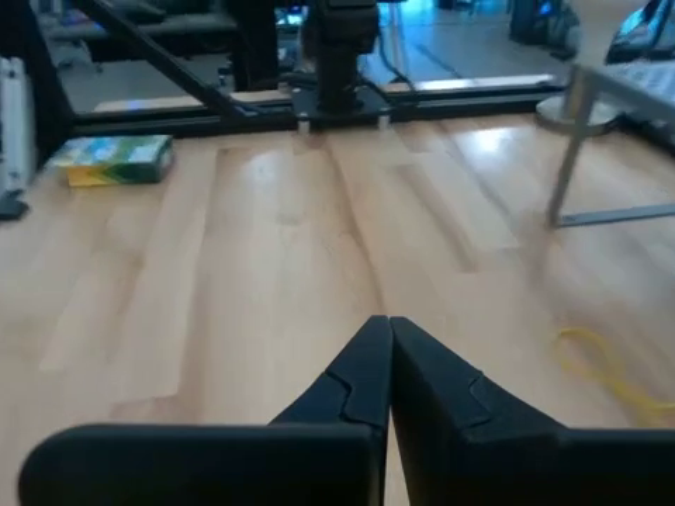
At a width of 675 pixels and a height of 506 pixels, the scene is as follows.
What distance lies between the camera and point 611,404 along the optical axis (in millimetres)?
255

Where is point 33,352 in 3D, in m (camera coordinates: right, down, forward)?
(-0.201, 0.066, 0.305)

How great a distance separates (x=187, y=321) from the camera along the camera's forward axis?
323mm

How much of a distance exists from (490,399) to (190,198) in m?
0.445

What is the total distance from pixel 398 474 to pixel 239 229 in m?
0.263

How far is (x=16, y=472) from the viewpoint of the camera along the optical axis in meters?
0.237

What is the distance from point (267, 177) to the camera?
503 mm

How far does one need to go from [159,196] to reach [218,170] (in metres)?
0.074

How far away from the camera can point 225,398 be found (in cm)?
27.0

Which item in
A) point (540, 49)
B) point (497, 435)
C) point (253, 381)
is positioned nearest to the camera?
point (497, 435)

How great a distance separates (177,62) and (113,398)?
1.410 ft

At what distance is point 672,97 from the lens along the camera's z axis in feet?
0.897

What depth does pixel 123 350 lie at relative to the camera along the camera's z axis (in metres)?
0.303

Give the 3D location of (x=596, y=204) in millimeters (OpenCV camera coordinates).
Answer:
(254, -48, 437)

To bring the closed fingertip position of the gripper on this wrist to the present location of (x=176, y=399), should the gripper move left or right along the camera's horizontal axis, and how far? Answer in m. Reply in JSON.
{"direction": "left", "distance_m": 0.108}

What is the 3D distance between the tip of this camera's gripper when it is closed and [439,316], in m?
0.219

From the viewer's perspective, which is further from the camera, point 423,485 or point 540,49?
point 540,49

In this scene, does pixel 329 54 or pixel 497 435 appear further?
pixel 329 54

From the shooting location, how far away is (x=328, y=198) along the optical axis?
0.462 metres

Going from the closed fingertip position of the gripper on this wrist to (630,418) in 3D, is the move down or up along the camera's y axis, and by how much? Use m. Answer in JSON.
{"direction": "down", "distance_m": 0.073}

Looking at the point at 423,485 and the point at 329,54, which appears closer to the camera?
the point at 423,485

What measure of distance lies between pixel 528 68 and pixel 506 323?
3.311 m

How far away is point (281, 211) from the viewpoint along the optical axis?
443 mm

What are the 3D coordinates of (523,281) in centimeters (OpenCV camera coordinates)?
(14.4, 2.2, 34.7)

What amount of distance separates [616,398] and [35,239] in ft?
1.548

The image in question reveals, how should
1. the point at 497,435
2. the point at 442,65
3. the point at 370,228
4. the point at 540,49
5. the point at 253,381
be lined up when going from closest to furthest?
the point at 497,435
the point at 253,381
the point at 370,228
the point at 442,65
the point at 540,49

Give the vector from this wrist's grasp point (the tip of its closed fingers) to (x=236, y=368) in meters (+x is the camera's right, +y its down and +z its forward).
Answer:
(-0.077, 0.054, 0.179)
